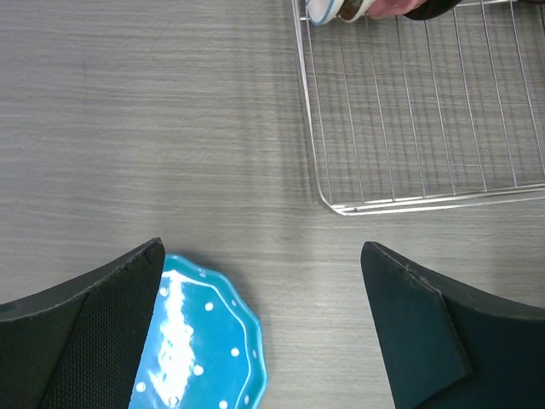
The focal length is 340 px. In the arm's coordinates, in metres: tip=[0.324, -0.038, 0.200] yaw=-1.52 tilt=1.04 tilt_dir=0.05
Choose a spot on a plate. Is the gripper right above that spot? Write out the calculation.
Plate: pixel (203, 358)
Spot straight below the gripper: (268, 255)
Gap right in the picture ≈ -0.061 m
Gap up in the picture ≈ -0.095 m
Picture right, in the arm's axes = (cos(yaw), sin(yaw)) = (cos(-1.52), sin(-1.52)) = (0.051, -0.999)
Picture up, in the arm's axes = (-sin(yaw), cos(yaw)) = (0.999, 0.051)
Move = gap right × picture right + gap up × picture up = -0.061 × (0.051, -0.999) + (-0.095) × (0.999, 0.051) = (-0.098, 0.056) m
Goal = tip + move = (0.324, -0.038) + (-0.098, 0.056) = (0.226, 0.018) m
Length of the move = √((-0.098)² + 0.056²) = 0.113 m
Lined up (within 0.02 m)? 0.113 ≥ 0.02, so no
